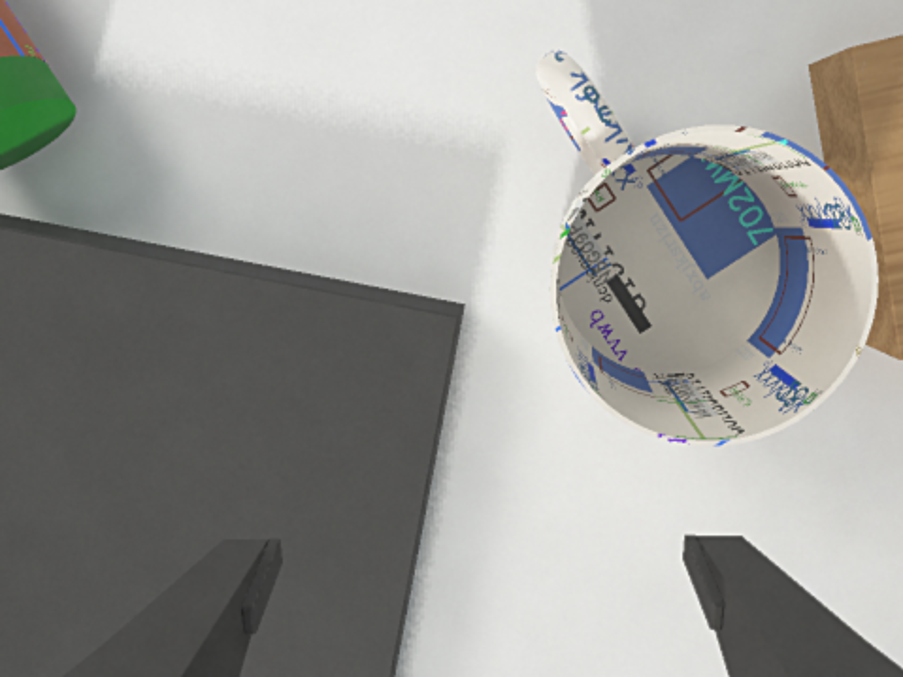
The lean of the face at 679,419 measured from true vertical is 2 degrees.
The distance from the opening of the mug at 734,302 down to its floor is 0.064 metres.
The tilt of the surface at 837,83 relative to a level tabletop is 90 degrees.
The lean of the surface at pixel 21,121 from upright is 0 degrees.
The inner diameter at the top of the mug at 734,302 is 0.081 metres.
